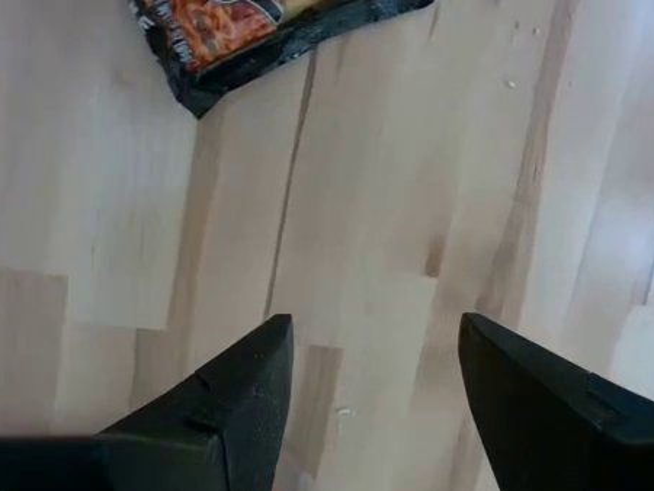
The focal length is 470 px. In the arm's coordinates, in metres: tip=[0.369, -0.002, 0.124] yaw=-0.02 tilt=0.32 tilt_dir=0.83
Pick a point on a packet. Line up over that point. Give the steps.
Packet: at (221, 41)
Going straight down, the gripper lands at: (310, 268)
Gap right in the picture ≈ -0.039 m
Gap up in the picture ≈ 0.093 m
Picture right, in the arm's axes = (cos(yaw), sin(yaw)) = (cos(-0.02), sin(-0.02)) = (1.000, -0.020)
Picture up, in the arm's axes = (-sin(yaw), cos(yaw)) = (0.020, 1.000)
Move = gap right · picture right + gap up · picture up = -0.039 · (1.000, -0.020) + 0.093 · (0.020, 1.000) = (-0.037, 0.094) m
Goal = tip + move = (0.369, -0.002) + (-0.037, 0.094) = (0.332, 0.092) m
Length of the move = √((-0.037)² + 0.094²) = 0.101 m
Lined up before the move (within 0.02 m)? 0.101 ≥ 0.02, so no
